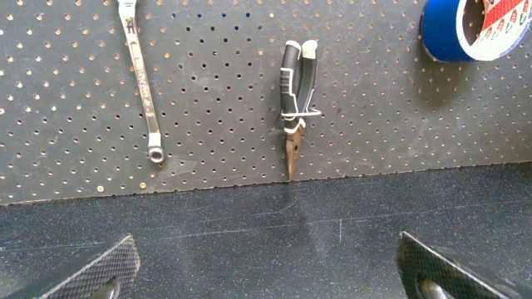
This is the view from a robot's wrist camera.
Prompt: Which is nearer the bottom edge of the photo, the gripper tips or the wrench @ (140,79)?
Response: the gripper tips

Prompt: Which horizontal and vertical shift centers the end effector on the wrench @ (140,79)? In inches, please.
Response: 5.7 left and 0.5 up

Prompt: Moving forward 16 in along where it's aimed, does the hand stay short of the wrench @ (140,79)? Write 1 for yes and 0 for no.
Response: 0

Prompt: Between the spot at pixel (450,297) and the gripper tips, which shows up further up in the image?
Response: the gripper tips

